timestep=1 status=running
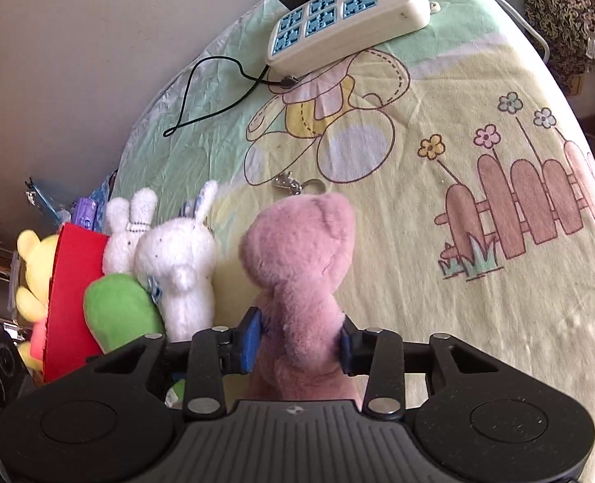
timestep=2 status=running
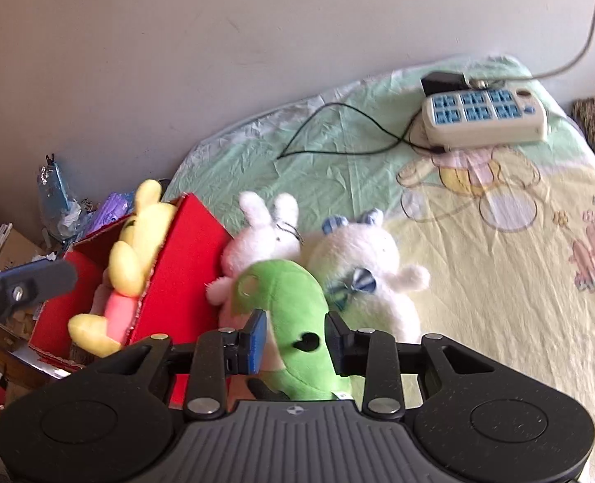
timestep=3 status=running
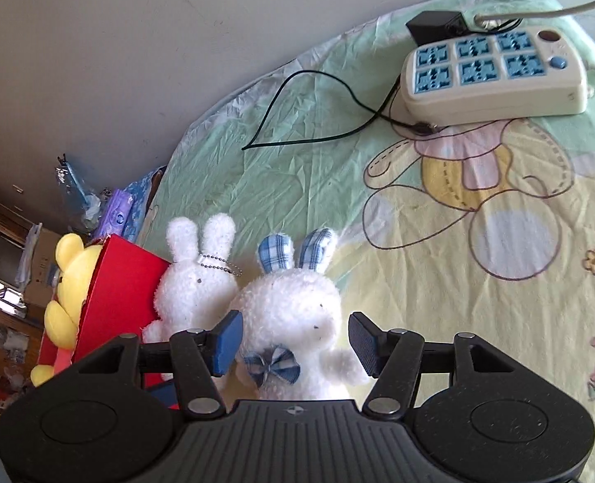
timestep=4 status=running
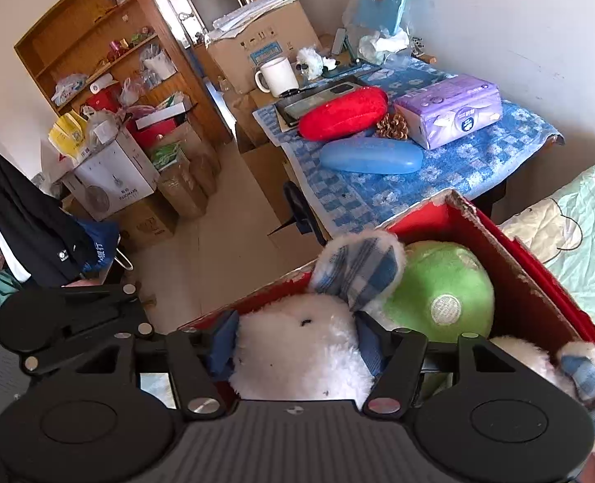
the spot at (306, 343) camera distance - 11.2 cm.
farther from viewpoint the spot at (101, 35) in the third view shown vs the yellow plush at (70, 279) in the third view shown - The spot at (101, 35) in the third view shown.
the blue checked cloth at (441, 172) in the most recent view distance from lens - 37.2 cm.
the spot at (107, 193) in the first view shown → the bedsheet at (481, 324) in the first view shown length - 86.1 cm.
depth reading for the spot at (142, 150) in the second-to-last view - 80.6 cm.
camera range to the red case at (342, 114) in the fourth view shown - 46.1 cm.
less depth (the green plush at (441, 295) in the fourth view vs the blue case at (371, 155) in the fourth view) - The green plush.
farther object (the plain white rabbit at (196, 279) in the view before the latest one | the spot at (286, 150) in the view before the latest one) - The spot at (286, 150) in the view before the latest one.
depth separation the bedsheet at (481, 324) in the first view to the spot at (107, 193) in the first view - 58.7 cm.
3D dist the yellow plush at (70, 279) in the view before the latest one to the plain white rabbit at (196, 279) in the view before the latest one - 12.3 cm.
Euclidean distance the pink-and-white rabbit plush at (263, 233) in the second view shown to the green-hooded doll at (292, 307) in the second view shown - 10.8 cm.
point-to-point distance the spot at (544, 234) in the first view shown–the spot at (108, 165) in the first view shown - 106.0 cm.
